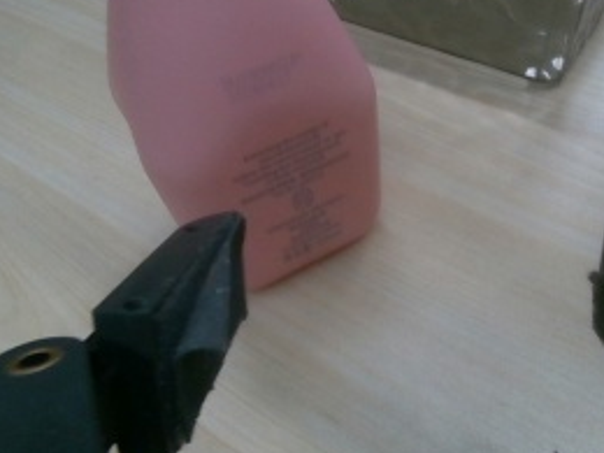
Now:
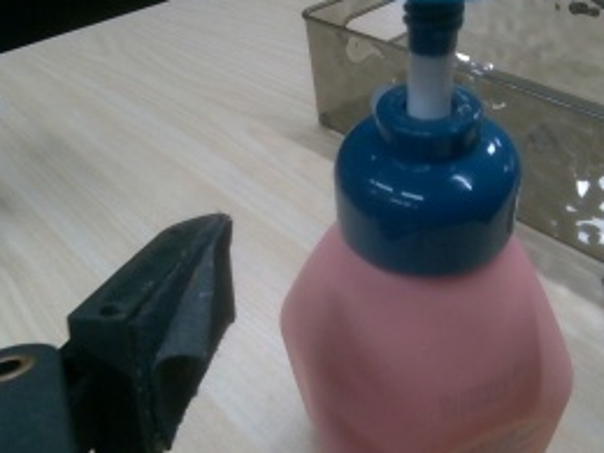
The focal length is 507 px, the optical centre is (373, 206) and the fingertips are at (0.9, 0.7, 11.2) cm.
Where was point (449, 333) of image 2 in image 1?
[223, 18]
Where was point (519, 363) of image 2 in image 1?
[296, 52]
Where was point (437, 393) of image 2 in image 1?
[218, 75]
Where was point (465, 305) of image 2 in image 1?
out of view
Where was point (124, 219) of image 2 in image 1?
out of view
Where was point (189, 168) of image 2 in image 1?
[53, 29]
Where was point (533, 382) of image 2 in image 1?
[319, 79]
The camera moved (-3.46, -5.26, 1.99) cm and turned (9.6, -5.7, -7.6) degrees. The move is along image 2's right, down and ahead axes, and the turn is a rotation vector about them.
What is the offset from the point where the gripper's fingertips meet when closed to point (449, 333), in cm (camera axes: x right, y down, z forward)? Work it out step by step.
Match in image 1: (223, 18)
Lens distortion: small
Without the rotation = (223, 18) rotated by (-9.6, 5.7, 7.6) degrees = (301, 99)
Parallax in y = 99 − 333 = -234 px
Pixels from centre = 99 − 206 = -107 px
Depth = (focal length × move down − pixels from centre × move ahead) / parallax = (507 × (-5.26) − (-107) × 1.99) / (-234) = (-2666.82 − (-212.93)) / (-234) = -2453.89 / (-234) = 10.5 cm
Right of the camera = (x − centre x) × depth / focal length = (449 − 373) × 10.5 / 507 = 1.6 cm
Down from the camera = (y − centre y) × depth / focal length = (333 − 206) × 10.5 / 507 = 2.6 cm
Offset = (right, down, depth) − fingertips = (1.6, 2.6, 10.5) − (0.9, 0.7, 11.2) = (0.7, 1.9, -0.7) cm
Would the fingertips close on that exact spot? maybe
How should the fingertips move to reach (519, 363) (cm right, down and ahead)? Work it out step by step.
Match in image 1: (296, 52)
Lens distortion: small
Without the rotation = (296, 52) rotated by (-9.6, 5.7, 7.6) degrees = (363, 137)
Parallax in y = 137 − 363 = -226 px
Pixels from centre = 137 − 206 = -69 px
Depth = (focal length × move down − pixels from centre × move ahead) / parallax = (507 × (-5.26) − (-69) × 1.99) / (-226) = (-2666.82 − (-137.31)) / (-226) = -2529.51 / (-226) = 11.2 cm
Right of the camera = (x − centre x) × depth / focal length = (519 − 373) × 11.2 / 507 = 3.2 cm
Down from the camera = (y − centre y) × depth / focal length = (363 − 206) × 11.2 / 507 = 3.5 cm
Offset = (right, down, depth) − fingertips = (3.2, 3.5, 11.2) − (0.9, 0.7, 11.2) = (2.3, 2.8, 0.0) cm
Would the fingertips close on that exact spot? no
